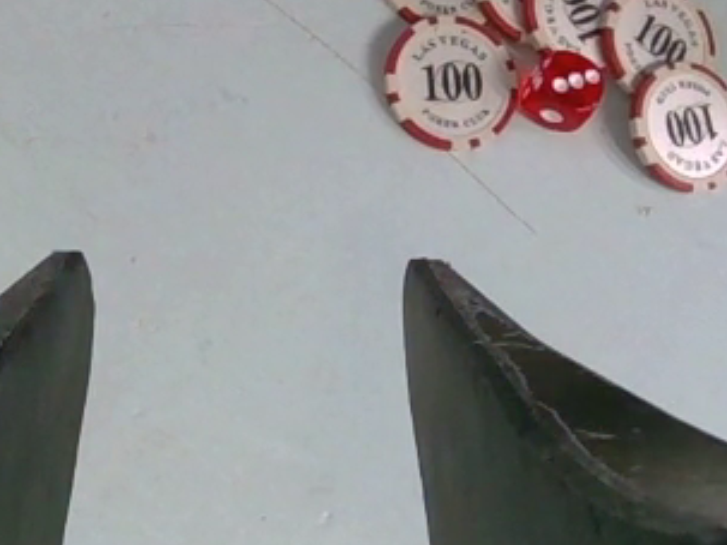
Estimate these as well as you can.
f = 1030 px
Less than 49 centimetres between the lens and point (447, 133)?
Yes.
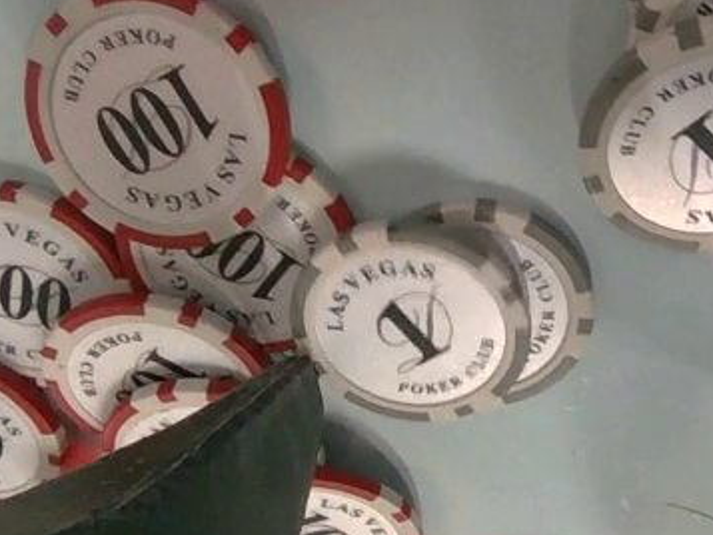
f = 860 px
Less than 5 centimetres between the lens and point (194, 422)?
No.
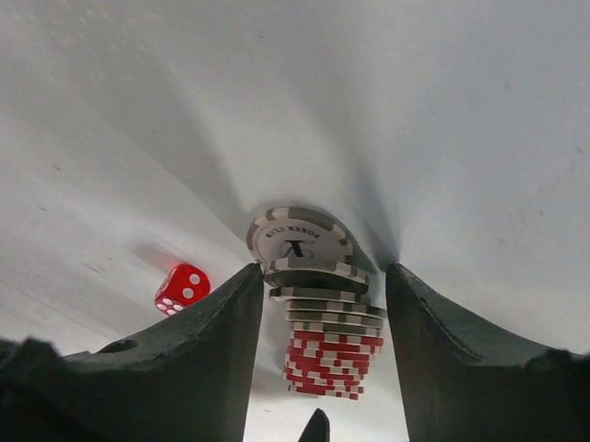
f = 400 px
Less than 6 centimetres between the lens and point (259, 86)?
No.
